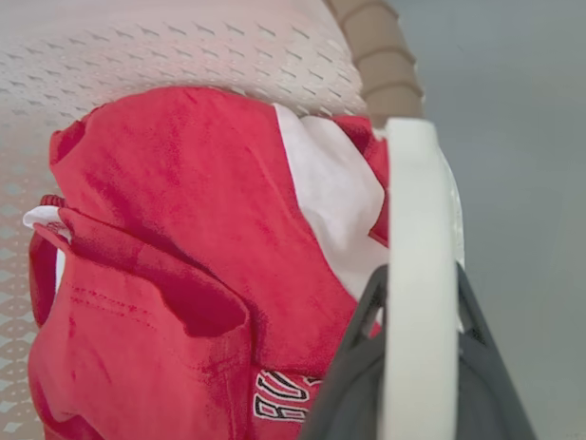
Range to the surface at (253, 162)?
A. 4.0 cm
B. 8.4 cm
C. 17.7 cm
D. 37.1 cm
C. 17.7 cm
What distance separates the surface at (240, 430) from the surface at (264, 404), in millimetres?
12 mm
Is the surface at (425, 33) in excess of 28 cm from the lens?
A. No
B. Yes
B. Yes
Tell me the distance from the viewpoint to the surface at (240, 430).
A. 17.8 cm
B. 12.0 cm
A. 17.8 cm
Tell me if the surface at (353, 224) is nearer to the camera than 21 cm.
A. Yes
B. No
A. Yes
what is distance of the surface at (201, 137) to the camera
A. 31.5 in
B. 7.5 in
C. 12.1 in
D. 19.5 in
B. 7.5 in
